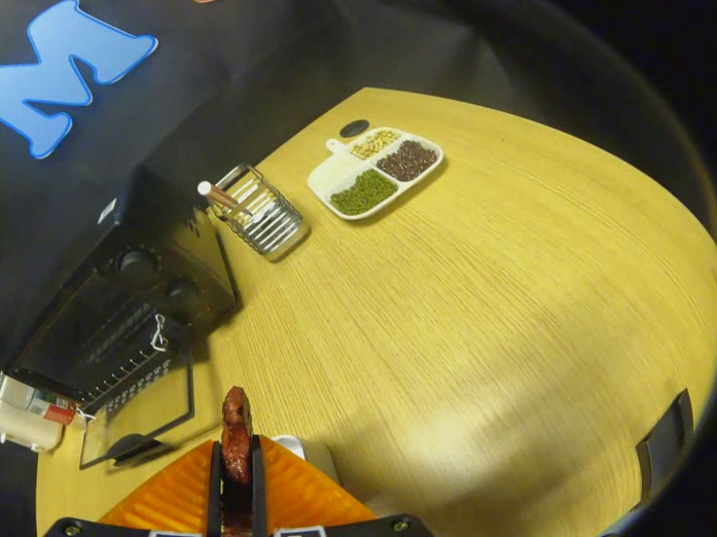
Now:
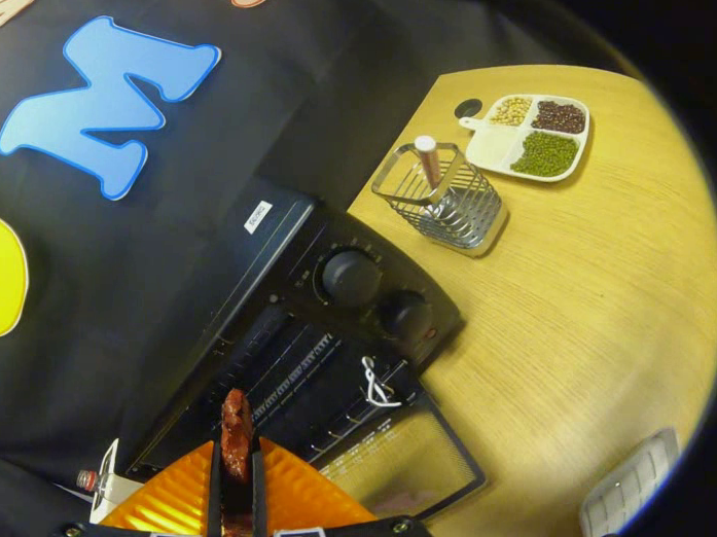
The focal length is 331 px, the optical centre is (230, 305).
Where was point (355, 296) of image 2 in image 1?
[137, 279]
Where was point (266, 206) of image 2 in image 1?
[115, 202]
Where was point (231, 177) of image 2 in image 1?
[133, 152]
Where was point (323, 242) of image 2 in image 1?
[122, 243]
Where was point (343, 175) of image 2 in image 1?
[219, 167]
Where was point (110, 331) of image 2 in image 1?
[19, 262]
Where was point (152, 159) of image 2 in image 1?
[74, 130]
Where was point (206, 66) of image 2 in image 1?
[140, 55]
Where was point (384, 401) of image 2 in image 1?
[163, 347]
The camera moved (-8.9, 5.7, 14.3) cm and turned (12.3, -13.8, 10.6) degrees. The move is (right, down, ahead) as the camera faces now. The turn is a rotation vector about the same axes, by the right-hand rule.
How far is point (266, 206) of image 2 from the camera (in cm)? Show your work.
Match in image 1: (115, 202)
Lens distortion: too large to triangulate
Depth by eye ~ 25.2 cm
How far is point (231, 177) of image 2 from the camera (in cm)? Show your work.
Match in image 1: (133, 152)
Lens distortion: too large to triangulate
Depth by eye ~ 48.6 cm
